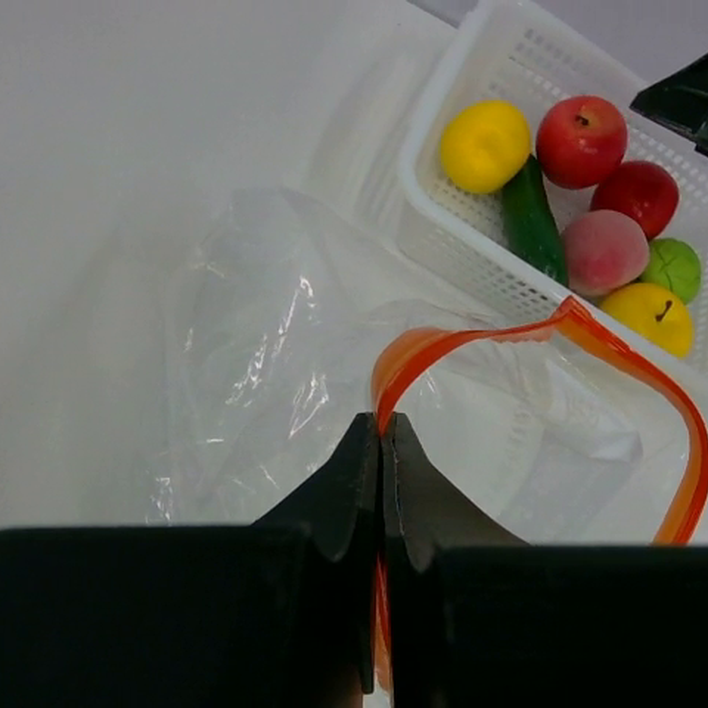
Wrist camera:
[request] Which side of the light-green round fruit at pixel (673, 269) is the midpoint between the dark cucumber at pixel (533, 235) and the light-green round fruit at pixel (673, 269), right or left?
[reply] Left.
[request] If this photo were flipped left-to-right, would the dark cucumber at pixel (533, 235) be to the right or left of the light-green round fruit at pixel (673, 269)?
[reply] Right.
